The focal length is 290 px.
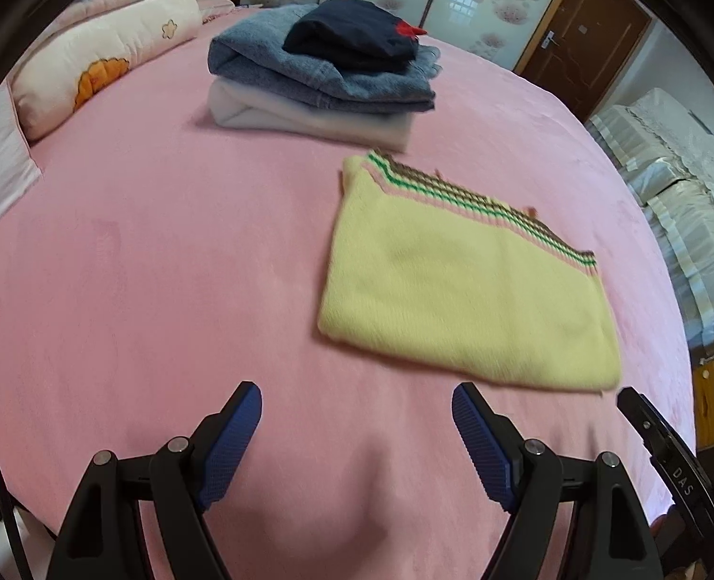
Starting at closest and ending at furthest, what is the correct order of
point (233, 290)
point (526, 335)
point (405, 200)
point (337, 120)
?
point (233, 290) → point (526, 335) → point (405, 200) → point (337, 120)

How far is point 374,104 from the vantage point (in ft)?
0.882

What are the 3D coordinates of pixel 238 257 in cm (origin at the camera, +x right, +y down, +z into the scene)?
(-8.8, -2.5, 20.3)

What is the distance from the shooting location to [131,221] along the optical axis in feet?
0.647

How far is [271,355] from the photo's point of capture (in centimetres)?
17.4

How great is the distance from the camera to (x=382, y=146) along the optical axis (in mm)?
309

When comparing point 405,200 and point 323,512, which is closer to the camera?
point 323,512

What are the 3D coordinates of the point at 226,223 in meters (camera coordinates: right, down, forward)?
(-0.105, -0.055, 0.217)

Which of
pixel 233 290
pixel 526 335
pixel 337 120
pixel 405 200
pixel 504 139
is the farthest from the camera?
pixel 504 139

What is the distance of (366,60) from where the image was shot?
0.241 m

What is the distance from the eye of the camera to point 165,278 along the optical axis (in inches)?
7.10

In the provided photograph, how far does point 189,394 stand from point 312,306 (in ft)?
0.330

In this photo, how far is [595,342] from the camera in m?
0.233

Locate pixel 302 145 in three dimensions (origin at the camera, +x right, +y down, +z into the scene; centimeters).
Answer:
(-5.9, -16.0, 28.9)

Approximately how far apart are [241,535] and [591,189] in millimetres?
770

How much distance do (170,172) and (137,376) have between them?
202mm

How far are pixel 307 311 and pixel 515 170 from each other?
15.19 inches

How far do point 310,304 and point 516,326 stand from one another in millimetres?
170

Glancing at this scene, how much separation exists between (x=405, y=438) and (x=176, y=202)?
264mm

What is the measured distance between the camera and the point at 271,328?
18.2 centimetres

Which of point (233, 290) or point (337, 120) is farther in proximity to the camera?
point (337, 120)

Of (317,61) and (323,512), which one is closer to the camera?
(323,512)

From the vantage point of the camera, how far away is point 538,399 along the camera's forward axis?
19.9 cm
